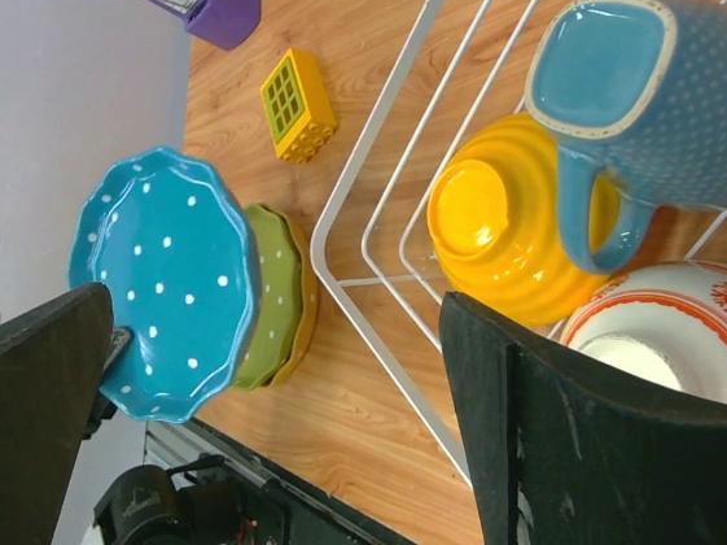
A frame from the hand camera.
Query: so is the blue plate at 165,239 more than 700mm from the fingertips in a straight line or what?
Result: No
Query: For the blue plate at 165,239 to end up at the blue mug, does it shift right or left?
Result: Right
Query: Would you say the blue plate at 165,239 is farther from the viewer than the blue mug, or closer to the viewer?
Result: Farther
